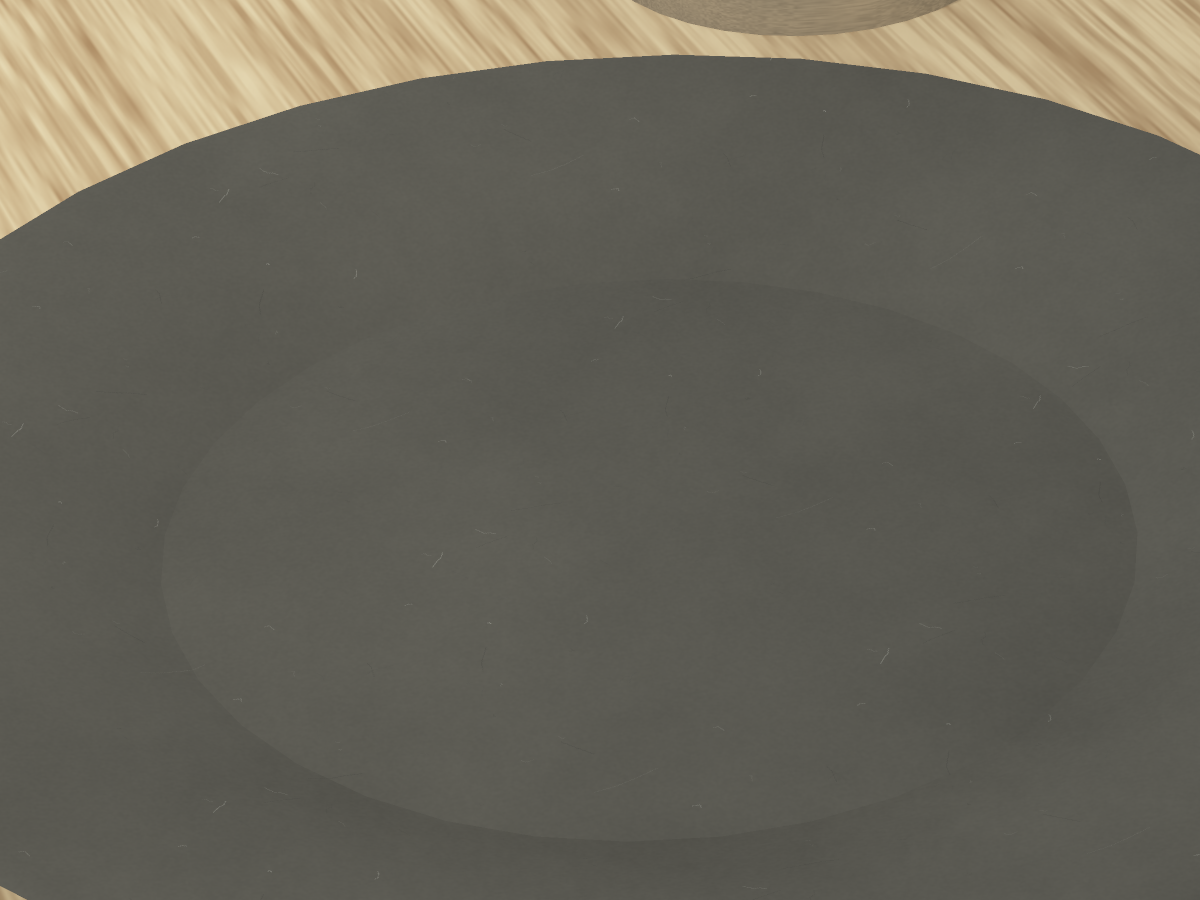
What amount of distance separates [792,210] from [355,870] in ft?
0.591

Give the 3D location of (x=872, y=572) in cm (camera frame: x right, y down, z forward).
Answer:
(4.0, 1.8, 62.8)

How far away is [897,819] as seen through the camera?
0.577 meters

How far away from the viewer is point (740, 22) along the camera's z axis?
0.774 m

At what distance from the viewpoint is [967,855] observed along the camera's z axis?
0.563 m

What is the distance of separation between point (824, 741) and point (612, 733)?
0.029m

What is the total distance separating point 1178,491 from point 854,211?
9.0 centimetres

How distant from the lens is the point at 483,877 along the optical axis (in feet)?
1.856

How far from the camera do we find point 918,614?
61.9cm

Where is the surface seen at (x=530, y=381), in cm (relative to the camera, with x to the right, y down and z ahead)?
(-1.1, -1.1, 67.4)

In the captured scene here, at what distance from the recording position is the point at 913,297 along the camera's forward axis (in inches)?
27.12

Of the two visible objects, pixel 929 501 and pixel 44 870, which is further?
pixel 929 501

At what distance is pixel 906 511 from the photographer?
641 millimetres

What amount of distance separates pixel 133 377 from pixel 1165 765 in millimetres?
183

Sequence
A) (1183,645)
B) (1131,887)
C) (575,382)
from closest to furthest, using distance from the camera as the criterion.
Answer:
(1131,887) → (1183,645) → (575,382)

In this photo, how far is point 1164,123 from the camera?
74.3 cm

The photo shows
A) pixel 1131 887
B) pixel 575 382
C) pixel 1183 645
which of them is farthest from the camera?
pixel 575 382

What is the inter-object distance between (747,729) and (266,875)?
0.075 m

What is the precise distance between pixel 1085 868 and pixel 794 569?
89 millimetres

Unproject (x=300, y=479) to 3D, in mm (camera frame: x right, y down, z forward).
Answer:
(-45, 4, 654)

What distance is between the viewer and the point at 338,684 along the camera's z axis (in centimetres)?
61.0

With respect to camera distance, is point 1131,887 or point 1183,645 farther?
point 1183,645
